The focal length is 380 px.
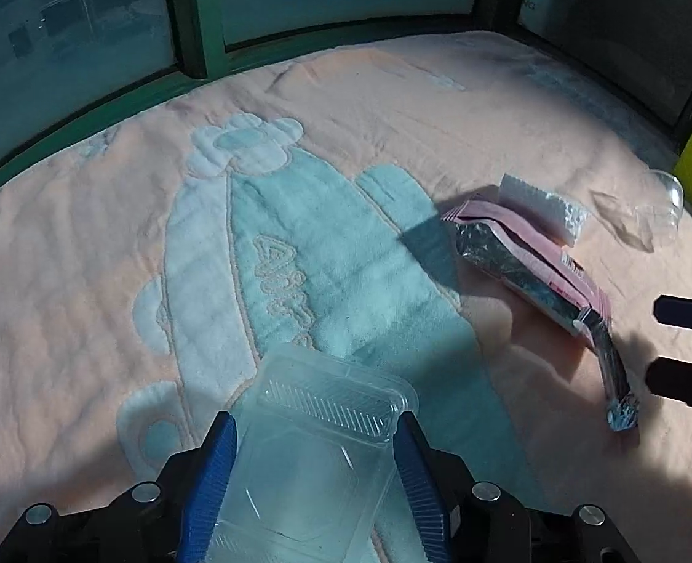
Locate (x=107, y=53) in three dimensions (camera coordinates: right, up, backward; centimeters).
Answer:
(-23.3, 24.5, -28.1)

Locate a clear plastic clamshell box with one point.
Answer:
[306,472]

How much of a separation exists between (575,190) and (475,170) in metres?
0.104

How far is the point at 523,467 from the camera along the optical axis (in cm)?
15.7

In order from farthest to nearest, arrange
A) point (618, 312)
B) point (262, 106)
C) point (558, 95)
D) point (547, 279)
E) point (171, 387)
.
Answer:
1. point (558, 95)
2. point (262, 106)
3. point (618, 312)
4. point (547, 279)
5. point (171, 387)

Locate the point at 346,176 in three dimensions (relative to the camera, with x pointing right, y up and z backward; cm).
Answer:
(0.1, 7.5, -26.5)

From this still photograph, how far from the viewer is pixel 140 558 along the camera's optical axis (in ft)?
0.149

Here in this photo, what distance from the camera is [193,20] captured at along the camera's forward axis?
0.301 metres

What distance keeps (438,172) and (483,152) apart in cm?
6.3

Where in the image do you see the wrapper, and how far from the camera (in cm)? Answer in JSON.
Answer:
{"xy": [536, 270], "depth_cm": 19.5}

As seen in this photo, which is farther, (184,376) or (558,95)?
(558,95)

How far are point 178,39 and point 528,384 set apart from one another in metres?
0.445

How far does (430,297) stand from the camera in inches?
8.29

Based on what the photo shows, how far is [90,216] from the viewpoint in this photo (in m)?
0.227

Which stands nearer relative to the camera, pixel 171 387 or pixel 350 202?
pixel 171 387

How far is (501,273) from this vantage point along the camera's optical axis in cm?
20.2

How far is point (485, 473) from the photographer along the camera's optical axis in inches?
6.08

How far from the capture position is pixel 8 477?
0.394ft

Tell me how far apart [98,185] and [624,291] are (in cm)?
41.2
